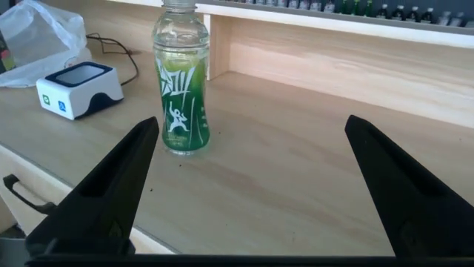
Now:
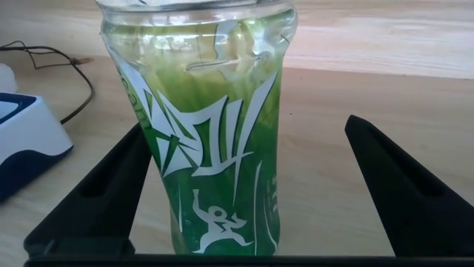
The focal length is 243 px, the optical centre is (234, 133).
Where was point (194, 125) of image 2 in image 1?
[171, 76]
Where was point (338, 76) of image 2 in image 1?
[300, 91]
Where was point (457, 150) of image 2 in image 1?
[338, 140]
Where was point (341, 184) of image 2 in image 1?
[258, 141]
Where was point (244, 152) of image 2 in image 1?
[187, 90]
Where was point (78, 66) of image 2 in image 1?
[131, 55]
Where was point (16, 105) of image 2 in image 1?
[103, 70]
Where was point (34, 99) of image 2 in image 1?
[111, 68]
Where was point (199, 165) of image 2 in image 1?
[172, 90]
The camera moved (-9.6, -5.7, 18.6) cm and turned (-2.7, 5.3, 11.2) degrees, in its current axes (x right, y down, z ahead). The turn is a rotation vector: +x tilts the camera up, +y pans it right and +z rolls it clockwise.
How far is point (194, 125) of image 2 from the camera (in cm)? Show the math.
Match in image 1: (171, 76)
Lens distortion: small
Without the rotation = (171, 76) rotated by (2.7, -5.3, -11.2) degrees = (134, 78)
Parallax in x = 134 - 194 = -60 px
Pixels from centre = 134 - 234 = -100 px
Depth = (focal length × move right - pixels from centre × move ahead) / parallax = (243 × (-9.6) - (-100) × 18.6) / (-60) = (-2332.8 - (-1860)) / (-60) = -472.8 / (-60) = 7.9 cm
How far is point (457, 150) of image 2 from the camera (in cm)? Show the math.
Match in image 1: (338, 140)
Lens distortion: small
Without the rotation = (338, 140) rotated by (2.7, -5.3, -11.2) degrees = (311, 111)
Parallax in x = 311 - 457 = -146 px
Pixels from centre = 311 - 234 = 77 px
Depth = (focal length × move right - pixels from centre × move ahead) / parallax = (243 × (-9.6) - 77 × 18.6) / (-146) = (-2332.8 - 1432.2) / (-146) = -3765 / (-146) = 25.8 cm
